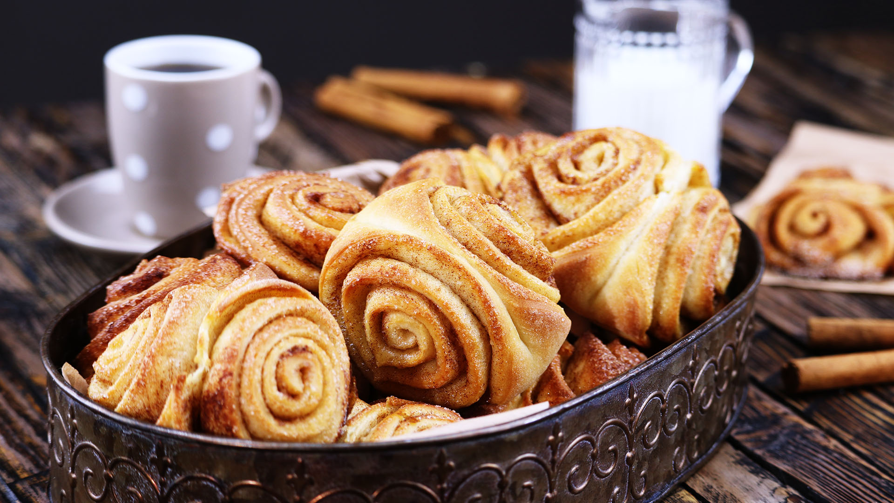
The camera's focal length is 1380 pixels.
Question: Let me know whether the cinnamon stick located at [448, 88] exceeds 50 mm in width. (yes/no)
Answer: No.

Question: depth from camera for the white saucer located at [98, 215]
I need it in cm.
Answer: 78.2 cm.

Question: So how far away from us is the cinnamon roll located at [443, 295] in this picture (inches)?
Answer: 20.2 in.

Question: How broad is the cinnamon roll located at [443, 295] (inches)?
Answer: 3.6 in.

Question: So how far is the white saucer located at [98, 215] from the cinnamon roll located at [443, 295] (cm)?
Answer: 33.5 cm.

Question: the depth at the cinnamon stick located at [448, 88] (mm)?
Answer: 983 mm.

